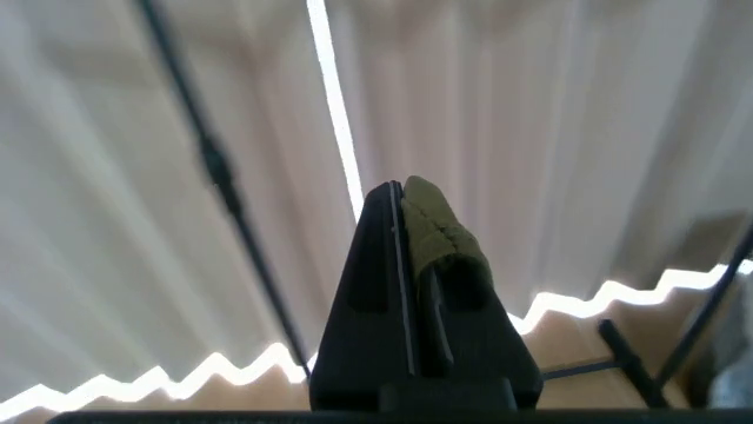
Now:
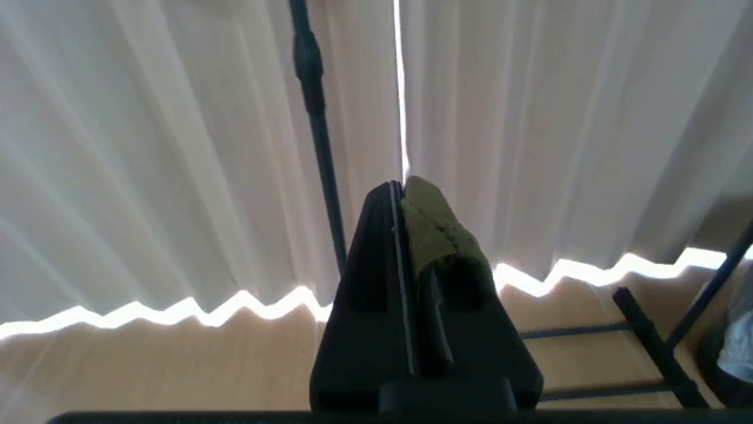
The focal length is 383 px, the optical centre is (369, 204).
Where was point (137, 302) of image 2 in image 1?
[102, 375]
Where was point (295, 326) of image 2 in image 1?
[270, 390]
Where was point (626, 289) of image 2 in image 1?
[610, 321]
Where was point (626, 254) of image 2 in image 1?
[606, 283]
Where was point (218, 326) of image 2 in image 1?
[186, 398]
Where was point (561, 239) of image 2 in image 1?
[538, 273]
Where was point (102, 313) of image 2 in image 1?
[65, 391]
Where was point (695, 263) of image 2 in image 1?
[681, 284]
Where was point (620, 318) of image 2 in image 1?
[607, 354]
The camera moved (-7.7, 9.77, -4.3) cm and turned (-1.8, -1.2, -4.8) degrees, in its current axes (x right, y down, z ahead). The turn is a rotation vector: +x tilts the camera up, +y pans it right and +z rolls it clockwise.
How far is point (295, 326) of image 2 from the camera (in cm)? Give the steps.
In image 1: (270, 390)
Lens distortion: small
Corrected for the turn = (270, 390) rotated by (1.8, 1.2, 4.8) degrees = (265, 366)
Disparity in y = 366 - 326 = 40 px
Pixels from centre = 366 - 204 = 162 px
Depth = (focal length * move down - pixels from centre * move ahead) / disparity = (383 * 9.77 - 162 * (-4.3)) / 40 = (3741.91 - (-696.6)) / 40 = 4438.51 / 40 = 111.0 cm
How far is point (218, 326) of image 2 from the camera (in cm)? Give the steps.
In image 1: (186, 398)
Lens distortion: small
Corrected for the turn = (186, 398) rotated by (1.8, 1.2, 4.8) degrees = (184, 366)
Disparity in y = 366 - 326 = 40 px
Pixels from centre = 366 - 204 = 162 px
Depth = (focal length * move down - pixels from centre * move ahead) / disparity = (383 * 9.77 - 162 * (-4.3)) / 40 = (3741.91 - (-696.6)) / 40 = 4438.51 / 40 = 111.0 cm
